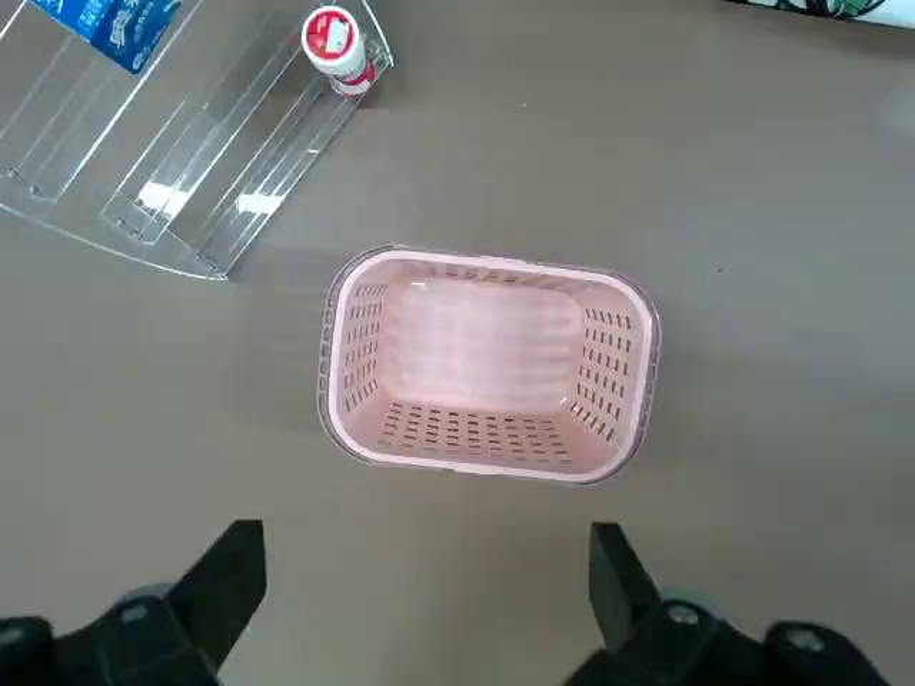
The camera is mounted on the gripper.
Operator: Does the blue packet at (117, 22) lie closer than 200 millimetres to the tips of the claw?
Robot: no
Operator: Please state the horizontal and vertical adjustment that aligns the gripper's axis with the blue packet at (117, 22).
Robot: 236 millimetres to the left / 250 millimetres up
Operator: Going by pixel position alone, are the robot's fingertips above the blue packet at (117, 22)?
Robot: no
